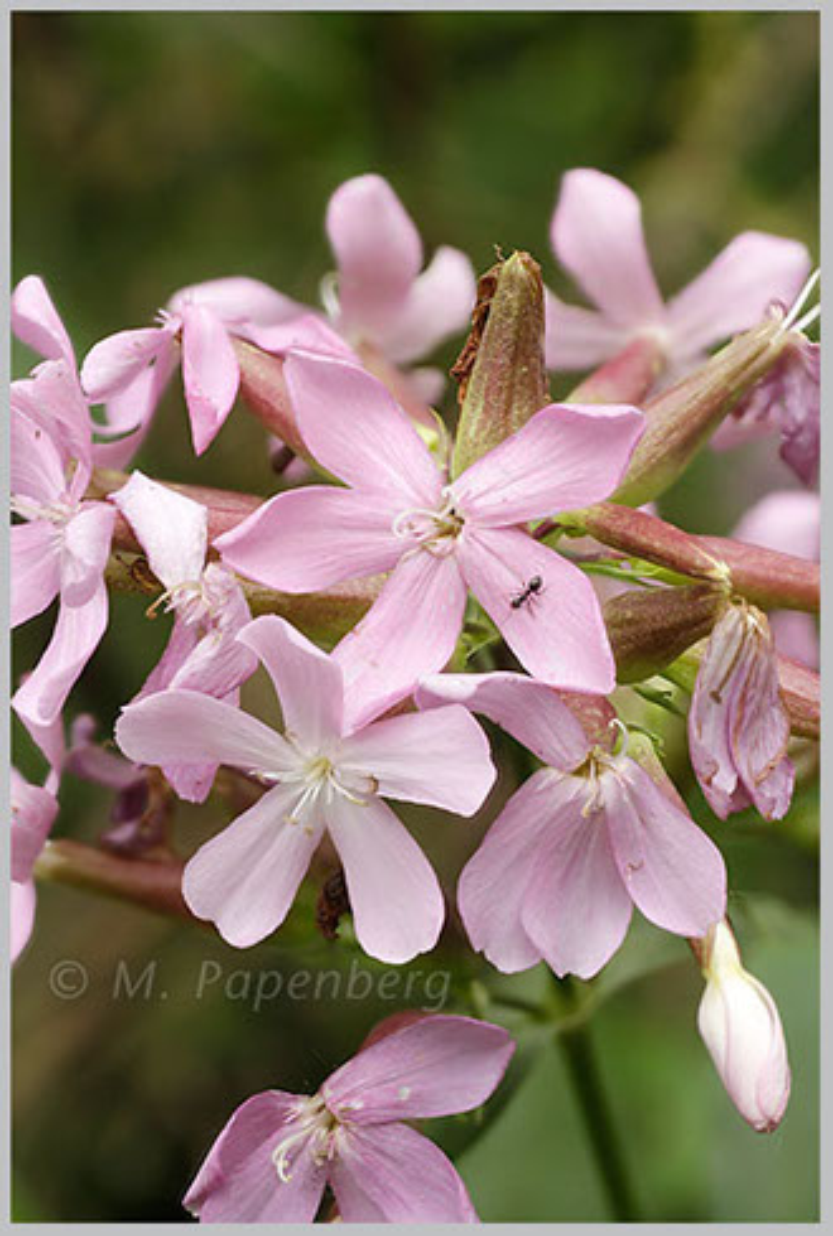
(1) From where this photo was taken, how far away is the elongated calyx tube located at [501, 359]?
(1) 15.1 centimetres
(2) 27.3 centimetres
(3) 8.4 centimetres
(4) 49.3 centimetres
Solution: (1) 15.1 centimetres
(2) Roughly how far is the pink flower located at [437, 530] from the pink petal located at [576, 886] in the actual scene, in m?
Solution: 0.024 metres
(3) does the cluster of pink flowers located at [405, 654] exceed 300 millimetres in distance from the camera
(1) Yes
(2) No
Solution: (2) No
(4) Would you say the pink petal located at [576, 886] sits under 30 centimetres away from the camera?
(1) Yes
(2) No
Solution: (1) Yes
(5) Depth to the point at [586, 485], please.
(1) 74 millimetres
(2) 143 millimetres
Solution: (2) 143 millimetres
